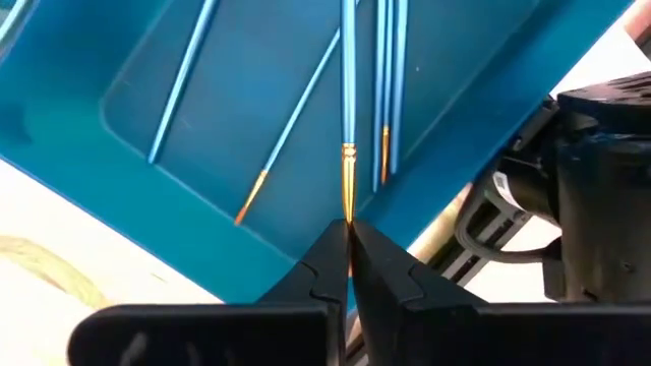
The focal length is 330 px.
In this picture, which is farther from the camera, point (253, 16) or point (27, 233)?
point (27, 233)

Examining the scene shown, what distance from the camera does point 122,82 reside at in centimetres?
19.5

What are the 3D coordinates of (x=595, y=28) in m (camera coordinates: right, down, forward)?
(0.121, -0.068, 0.147)

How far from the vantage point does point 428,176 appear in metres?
0.180

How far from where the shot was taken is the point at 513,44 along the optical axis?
0.631ft

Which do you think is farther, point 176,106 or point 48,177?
point 176,106

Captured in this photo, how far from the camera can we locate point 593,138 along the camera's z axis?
85 mm

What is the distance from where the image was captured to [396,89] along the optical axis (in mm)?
199

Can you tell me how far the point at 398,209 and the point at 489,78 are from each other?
94mm

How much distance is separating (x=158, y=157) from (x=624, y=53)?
28.3 centimetres

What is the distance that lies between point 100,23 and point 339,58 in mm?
122

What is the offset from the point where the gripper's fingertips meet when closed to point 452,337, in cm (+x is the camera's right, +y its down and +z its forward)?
(0.5, 0.1, -6.9)

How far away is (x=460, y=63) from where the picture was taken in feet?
0.652

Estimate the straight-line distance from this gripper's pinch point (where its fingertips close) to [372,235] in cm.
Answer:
1.9

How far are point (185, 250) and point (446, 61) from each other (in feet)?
0.596

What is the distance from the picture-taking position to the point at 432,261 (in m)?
0.226

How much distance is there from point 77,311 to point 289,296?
24.8 centimetres

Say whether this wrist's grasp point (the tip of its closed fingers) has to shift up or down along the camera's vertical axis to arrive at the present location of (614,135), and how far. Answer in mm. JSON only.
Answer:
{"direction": "up", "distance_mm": 30}

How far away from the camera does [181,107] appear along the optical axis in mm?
201

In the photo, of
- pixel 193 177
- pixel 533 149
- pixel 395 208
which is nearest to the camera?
pixel 533 149

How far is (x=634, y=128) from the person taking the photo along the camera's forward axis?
0.264 feet

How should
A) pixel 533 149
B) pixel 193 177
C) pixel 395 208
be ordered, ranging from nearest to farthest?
1. pixel 533 149
2. pixel 395 208
3. pixel 193 177

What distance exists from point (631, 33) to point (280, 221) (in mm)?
234

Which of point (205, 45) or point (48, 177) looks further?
point (205, 45)

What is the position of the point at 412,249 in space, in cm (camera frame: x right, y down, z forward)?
(5.9, 4.6, 22.1)

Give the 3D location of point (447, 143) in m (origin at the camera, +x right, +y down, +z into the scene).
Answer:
(0.069, -0.021, 0.188)

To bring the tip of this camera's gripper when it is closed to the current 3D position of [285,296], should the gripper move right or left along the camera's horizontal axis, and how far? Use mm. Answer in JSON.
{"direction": "left", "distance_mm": 18}
